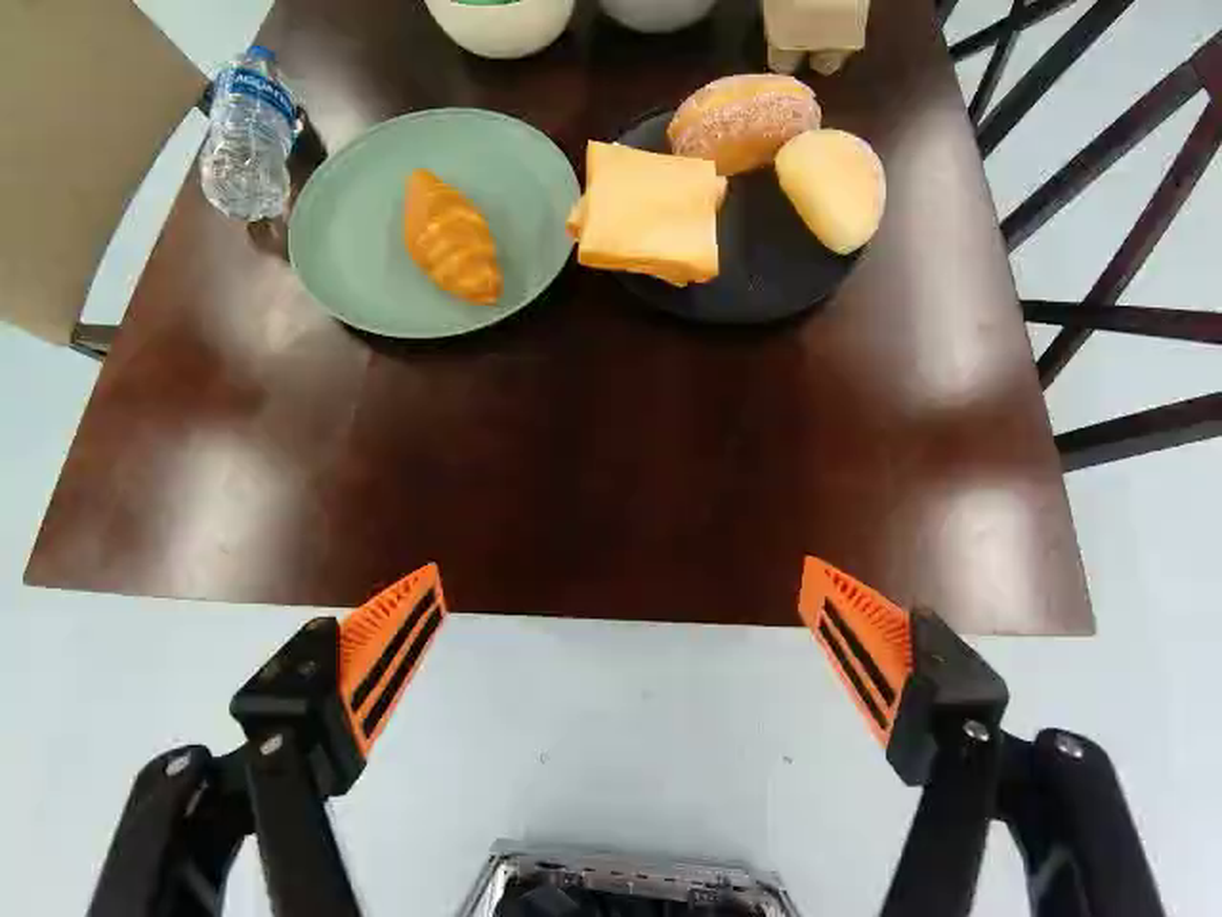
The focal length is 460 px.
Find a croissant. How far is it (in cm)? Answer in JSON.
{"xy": [447, 237], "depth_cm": 36.3}
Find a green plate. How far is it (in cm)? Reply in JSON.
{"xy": [350, 258], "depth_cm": 40.1}
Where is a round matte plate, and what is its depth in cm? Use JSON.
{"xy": [778, 272], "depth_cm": 39.3}
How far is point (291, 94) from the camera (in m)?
0.430
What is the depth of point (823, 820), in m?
0.883
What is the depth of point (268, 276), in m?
0.403
